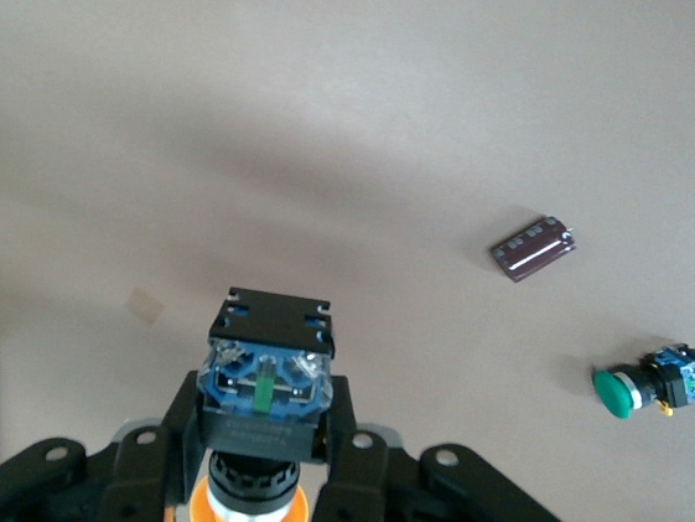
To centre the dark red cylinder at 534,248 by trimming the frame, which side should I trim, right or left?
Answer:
left
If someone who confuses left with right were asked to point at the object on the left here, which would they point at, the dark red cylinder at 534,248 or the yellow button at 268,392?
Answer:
the dark red cylinder
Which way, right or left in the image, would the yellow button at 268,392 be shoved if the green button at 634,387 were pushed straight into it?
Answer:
left
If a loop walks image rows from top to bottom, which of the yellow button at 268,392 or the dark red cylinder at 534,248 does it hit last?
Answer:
the yellow button
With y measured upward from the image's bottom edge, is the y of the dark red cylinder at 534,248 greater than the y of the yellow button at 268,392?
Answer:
yes
